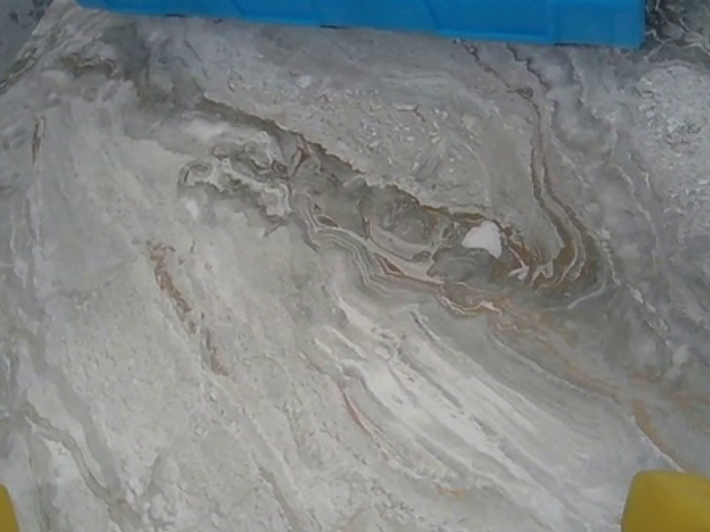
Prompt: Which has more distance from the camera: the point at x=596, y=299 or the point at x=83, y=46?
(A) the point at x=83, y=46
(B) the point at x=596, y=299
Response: (A)

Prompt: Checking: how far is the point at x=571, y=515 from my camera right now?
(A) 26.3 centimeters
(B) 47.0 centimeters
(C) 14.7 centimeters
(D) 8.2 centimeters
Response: (A)

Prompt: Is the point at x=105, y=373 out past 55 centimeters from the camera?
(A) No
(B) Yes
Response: (A)

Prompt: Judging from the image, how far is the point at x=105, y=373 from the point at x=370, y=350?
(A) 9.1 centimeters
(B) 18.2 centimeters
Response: (B)

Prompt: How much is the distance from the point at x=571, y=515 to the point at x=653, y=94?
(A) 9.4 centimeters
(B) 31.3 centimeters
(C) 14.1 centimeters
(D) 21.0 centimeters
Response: (D)

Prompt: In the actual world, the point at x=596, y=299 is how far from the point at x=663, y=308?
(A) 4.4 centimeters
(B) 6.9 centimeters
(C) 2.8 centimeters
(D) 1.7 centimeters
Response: (C)

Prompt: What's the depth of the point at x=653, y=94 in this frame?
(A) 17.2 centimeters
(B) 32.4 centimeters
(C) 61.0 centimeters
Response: (B)

